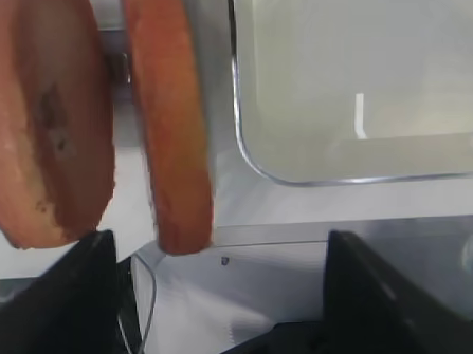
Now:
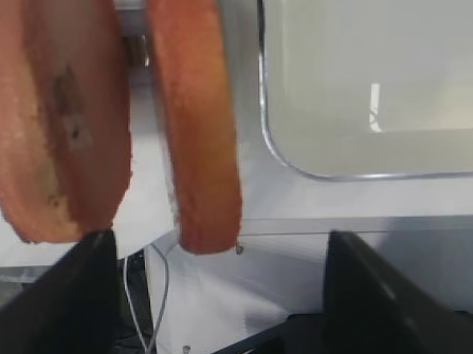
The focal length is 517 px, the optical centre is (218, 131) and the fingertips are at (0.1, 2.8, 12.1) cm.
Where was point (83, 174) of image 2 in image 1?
[68, 183]
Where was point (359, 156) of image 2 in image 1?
[339, 163]
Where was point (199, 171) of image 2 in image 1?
[174, 176]
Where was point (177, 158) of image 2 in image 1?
[154, 166]
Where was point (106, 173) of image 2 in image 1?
[90, 183]
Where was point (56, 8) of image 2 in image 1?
[44, 31]
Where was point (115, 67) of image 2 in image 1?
[98, 83]
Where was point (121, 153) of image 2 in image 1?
[104, 164]
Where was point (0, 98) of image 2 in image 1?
out of view
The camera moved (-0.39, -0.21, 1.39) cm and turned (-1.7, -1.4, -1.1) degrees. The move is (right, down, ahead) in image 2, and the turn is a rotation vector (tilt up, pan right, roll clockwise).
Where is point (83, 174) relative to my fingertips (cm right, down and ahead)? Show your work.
Match in image 1: (68, 183)
Lens distortion: small
With the camera's turn undone = (68, 183) rotated by (1.7, 1.4, 1.1) degrees = (81, 165)
Disparity in y = 165 - 174 = -9 px, too small to triangulate
Depth ≈ 14.4 cm
Right of the camera = (x - centre x) * depth / focal length = (83 - 218) * 14.4 / 517 = -3.8 cm
Down from the camera = (y - centre y) * depth / focal length = (174 - 131) * 14.4 / 517 = 1.2 cm
From the fingertips = (right, down, depth) - fingertips = (-3.8, 1.2, 14.4) - (0.1, 2.8, 12.1) = (-3.9, -1.6, 2.3) cm
Between the fingers? no
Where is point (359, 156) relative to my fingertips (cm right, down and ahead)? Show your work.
Match in image 1: (339, 163)
Lens distortion: small
With the camera's turn undone = (339, 163) rotated by (1.7, 1.4, 1.1) degrees = (352, 150)
Disparity in x = 352 - 359 = -7 px, too small to triangulate
Depth ≈ 22.0 cm
Right of the camera = (x - centre x) * depth / focal length = (359 - 218) * 22.0 / 517 = 6.0 cm
Down from the camera = (y - centre y) * depth / focal length = (156 - 131) * 22.0 / 517 = 1.1 cm
From the fingertips = (right, down, depth) - fingertips = (6.0, 1.1, 22.0) - (0.1, 2.8, 12.1) = (5.9, -1.7, 9.9) cm
Between the fingers? no
